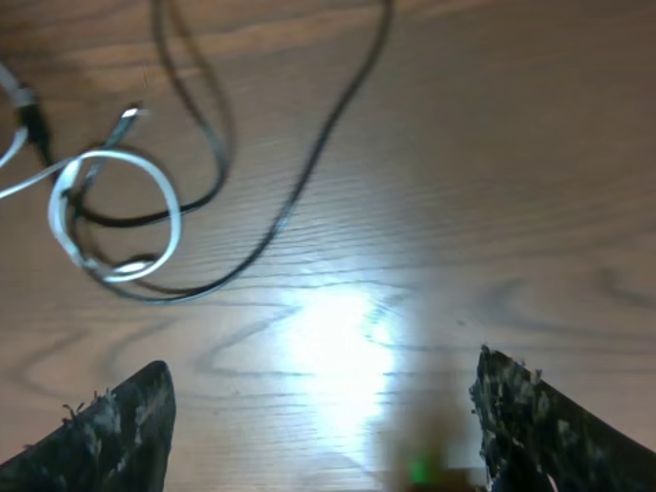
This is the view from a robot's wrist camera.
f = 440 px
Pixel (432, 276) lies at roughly 32.2 cm from the camera.
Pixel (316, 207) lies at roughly 31.6 cm from the camera.
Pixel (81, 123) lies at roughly 31.9 cm from the camera.
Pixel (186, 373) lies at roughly 37.8 cm from the camera.
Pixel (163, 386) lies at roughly 8.6 cm from the camera.
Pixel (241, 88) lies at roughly 29.7 cm from the camera.
